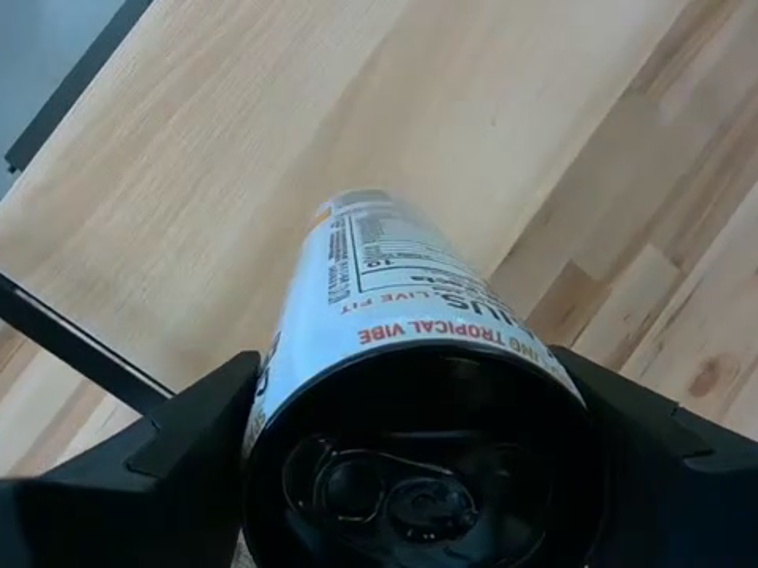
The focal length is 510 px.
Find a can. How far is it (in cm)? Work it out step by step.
Location: (420, 440)
Opposite edges: (261, 378), (569, 378)
Size in pixels = 569 - 261 = 308 px
Actual size ≈ 4.7 cm
Depth = focal length * actual size / size in pixels = 510 * 4.7 / 308 = 7.8 cm
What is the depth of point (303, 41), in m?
0.228
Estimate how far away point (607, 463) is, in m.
0.075
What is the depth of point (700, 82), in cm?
40.1
